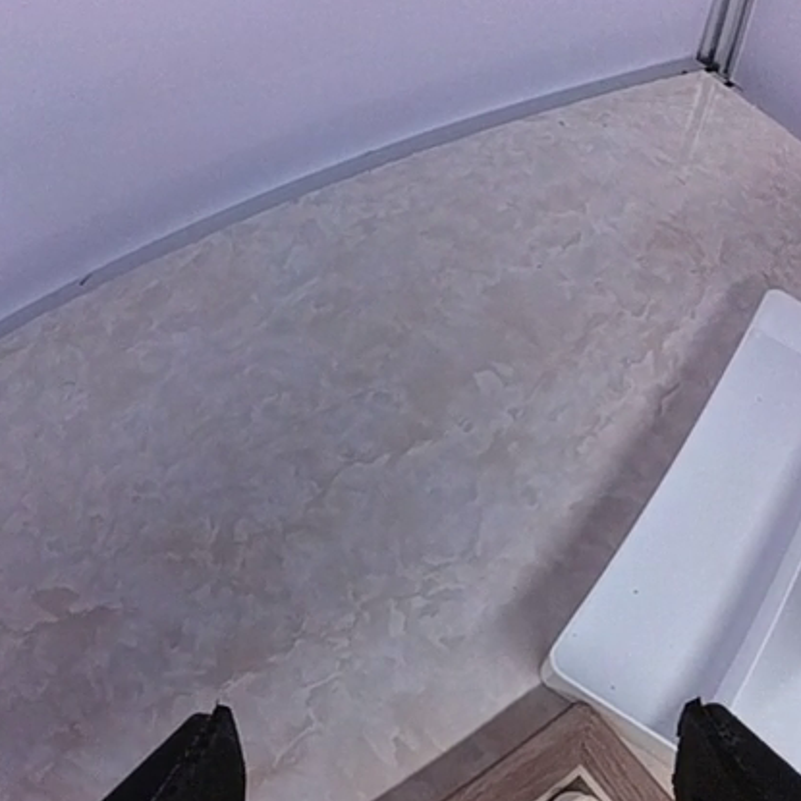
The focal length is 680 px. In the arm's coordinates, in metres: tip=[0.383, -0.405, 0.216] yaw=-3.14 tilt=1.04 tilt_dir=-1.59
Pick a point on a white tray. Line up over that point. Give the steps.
White tray: at (740, 591)
Spot straight below the gripper: (441, 790)
Gap right in the image: about 0.149 m
Gap up in the image: about 0.086 m
Image right, in the arm's axes = (cos(yaw), sin(yaw)) = (cos(-3.14), sin(-3.14)) = (-1.000, -0.002)
Image up, in the arm's axes = (-sin(yaw), cos(yaw)) = (0.002, -1.000)
Move = gap right * image right + gap up * image up = 0.149 * (-1.000, -0.002) + 0.086 * (0.002, -1.000) = (-0.149, -0.086) m
New position = tip + move = (0.383, -0.405) + (-0.149, -0.086) = (0.234, -0.491) m
Length of the move = sqrt((-0.149)^2 + (-0.086)^2) = 0.172 m
Already lined up (within 0.02 m)? 0.172 >= 0.02, so no
